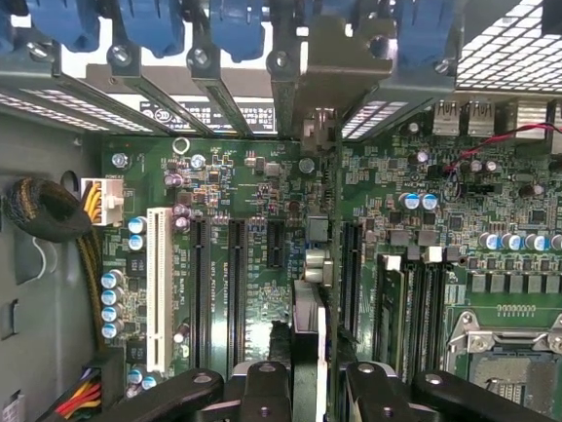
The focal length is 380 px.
**which one is more distant the green motherboard at x=253, y=245 or the point at x=342, y=104**
green motherboard at x=253, y=245

**How much farther from the camera is the point at x=161, y=352 than the point at x=95, y=27? Use mm.**
108

**how far away is the point at x=118, y=287 from the camera in this shot
Use mm.**
207

**Need depth of the point at x=426, y=338 from the camera. Use mm.**
209

**In three-dimensional space, how far apart are the point at x=409, y=252 and the green motherboard at x=253, y=245? Use mm.**
82

**Checking: how far is the point at x=409, y=252 from my camera right now? Use mm.**
192

**How far would I have to move to get from the point at x=95, y=27 to the point at x=426, y=338 in a straight line? Use mm.**
206

